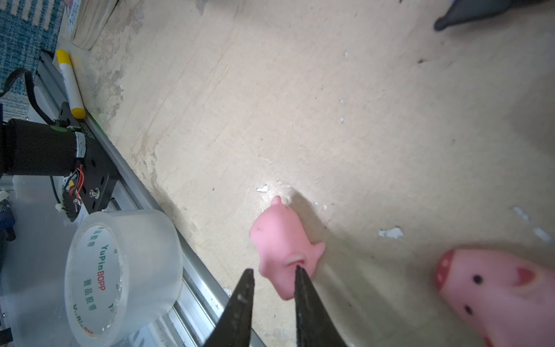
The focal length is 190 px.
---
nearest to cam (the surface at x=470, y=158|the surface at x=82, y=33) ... the surface at x=470, y=158
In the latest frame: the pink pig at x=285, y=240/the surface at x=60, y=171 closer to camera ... the pink pig at x=285, y=240
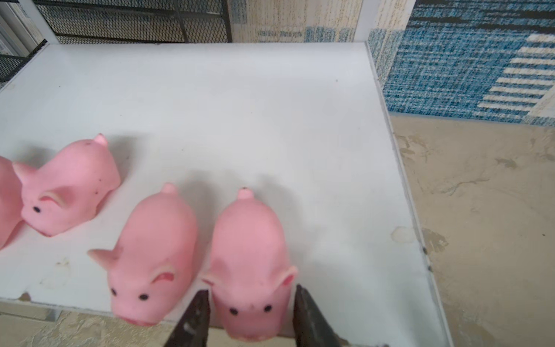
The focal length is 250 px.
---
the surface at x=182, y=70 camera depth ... 18.8 cm
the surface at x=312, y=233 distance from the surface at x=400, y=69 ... 35.3 cm
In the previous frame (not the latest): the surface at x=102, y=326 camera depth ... 16.0 cm
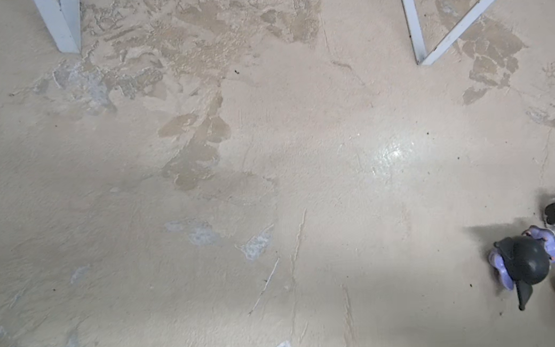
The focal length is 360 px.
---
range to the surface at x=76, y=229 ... 22.9 cm
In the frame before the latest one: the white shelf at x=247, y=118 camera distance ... 15.9 cm
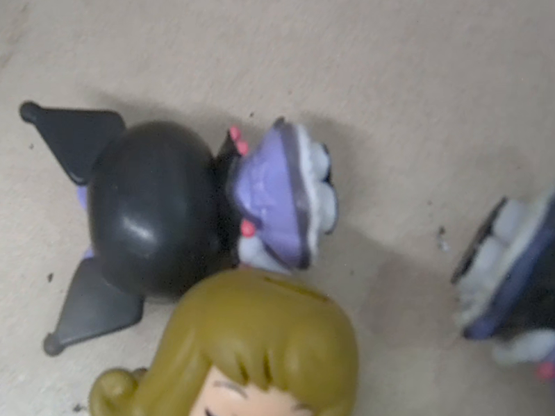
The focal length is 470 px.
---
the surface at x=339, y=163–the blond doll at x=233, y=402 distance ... 6.7 cm
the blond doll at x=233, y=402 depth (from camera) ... 7.4 cm
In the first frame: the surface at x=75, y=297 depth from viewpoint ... 17.1 cm
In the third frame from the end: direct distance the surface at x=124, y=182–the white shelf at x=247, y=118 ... 8.1 cm
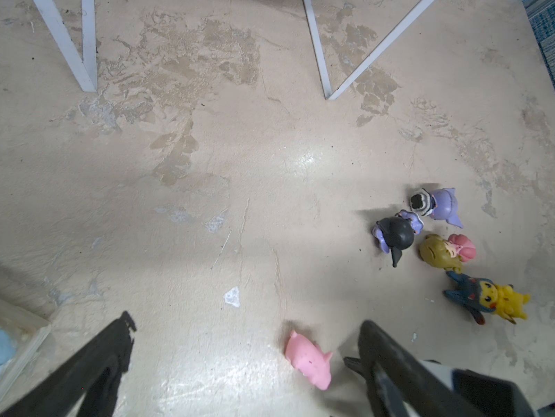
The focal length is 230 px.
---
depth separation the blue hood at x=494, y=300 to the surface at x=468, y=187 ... 8.4 cm
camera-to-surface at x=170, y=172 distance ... 22.5 cm
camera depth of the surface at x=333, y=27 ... 35.9 cm
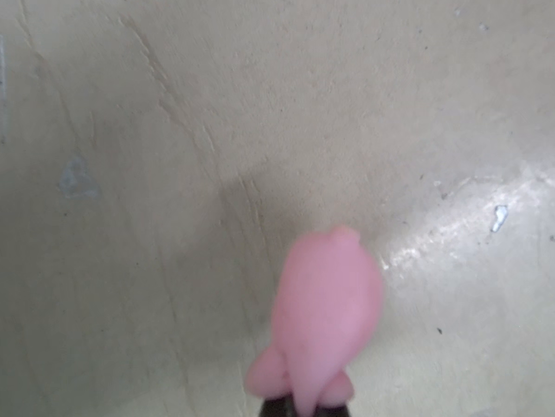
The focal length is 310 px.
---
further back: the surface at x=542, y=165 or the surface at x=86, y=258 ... the surface at x=86, y=258
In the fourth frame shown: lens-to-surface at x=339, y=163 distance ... 12.3 cm
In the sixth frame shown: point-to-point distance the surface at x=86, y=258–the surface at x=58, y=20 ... 9.0 cm
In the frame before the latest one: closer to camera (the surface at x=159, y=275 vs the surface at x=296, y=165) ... the surface at x=159, y=275
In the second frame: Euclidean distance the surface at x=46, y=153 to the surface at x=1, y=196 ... 4.7 cm
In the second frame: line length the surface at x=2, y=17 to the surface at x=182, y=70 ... 45.8 cm
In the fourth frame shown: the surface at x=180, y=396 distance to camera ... 7.5 cm
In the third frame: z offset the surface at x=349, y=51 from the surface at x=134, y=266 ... 9.1 cm
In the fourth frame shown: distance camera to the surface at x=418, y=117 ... 12.5 cm
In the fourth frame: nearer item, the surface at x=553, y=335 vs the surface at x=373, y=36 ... the surface at x=553, y=335
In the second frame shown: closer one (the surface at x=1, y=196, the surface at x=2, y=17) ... the surface at x=1, y=196
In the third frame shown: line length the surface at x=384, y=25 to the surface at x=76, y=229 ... 29.4 cm
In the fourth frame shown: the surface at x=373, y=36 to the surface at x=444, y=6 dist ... 1.9 cm
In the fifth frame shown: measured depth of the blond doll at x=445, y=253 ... 30.5 cm
